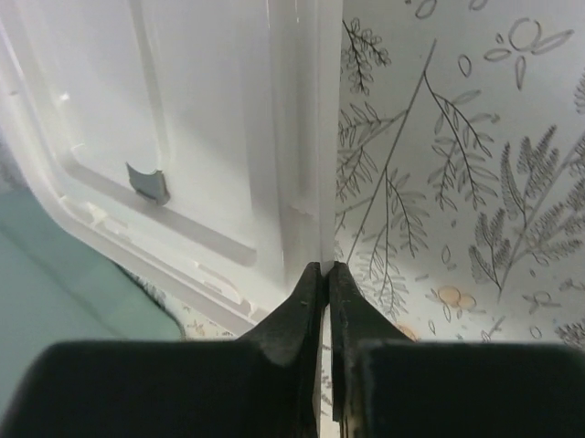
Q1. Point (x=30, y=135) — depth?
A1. The scene depth at point (x=30, y=135) is 24.0 centimeters.

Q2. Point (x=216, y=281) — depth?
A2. The scene depth at point (x=216, y=281) is 19.8 centimeters.

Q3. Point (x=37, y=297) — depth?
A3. The scene depth at point (x=37, y=297) is 27.1 centimeters.

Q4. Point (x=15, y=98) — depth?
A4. The scene depth at point (x=15, y=98) is 23.2 centimeters.

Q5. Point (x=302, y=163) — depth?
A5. The scene depth at point (x=302, y=163) is 14.2 centimeters.

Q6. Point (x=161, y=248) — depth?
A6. The scene depth at point (x=161, y=248) is 21.6 centimeters.

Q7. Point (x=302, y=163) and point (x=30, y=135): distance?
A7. The distance separating point (x=302, y=163) and point (x=30, y=135) is roughly 18.4 centimeters.

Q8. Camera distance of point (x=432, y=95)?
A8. In this image, the depth of point (x=432, y=95) is roughly 12.7 centimeters.

